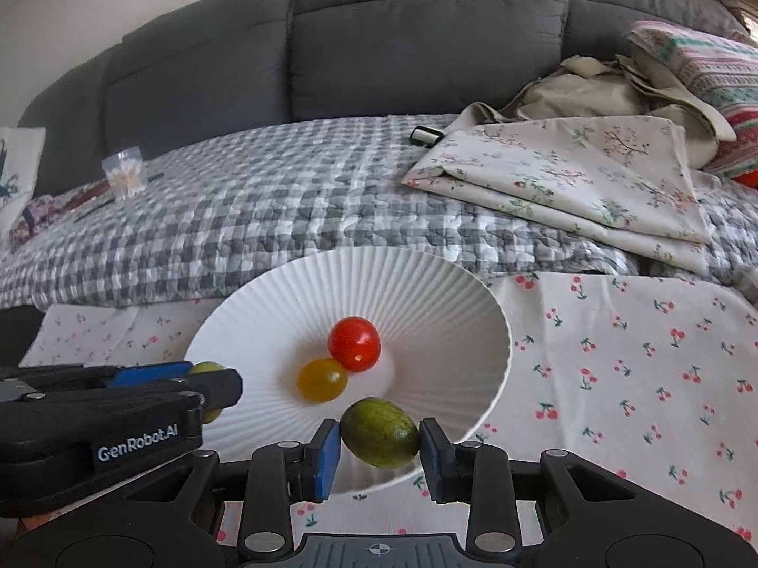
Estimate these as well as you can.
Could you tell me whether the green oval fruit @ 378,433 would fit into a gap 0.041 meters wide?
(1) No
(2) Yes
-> 2
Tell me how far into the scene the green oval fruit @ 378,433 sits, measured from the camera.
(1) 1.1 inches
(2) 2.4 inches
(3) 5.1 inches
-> 3
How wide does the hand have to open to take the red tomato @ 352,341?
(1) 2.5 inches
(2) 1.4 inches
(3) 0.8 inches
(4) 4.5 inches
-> 2
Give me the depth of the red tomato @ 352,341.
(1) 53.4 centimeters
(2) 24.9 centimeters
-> 2
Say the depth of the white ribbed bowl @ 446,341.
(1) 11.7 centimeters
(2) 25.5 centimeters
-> 2
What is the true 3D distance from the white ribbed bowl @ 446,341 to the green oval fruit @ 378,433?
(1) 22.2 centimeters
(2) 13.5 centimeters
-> 2
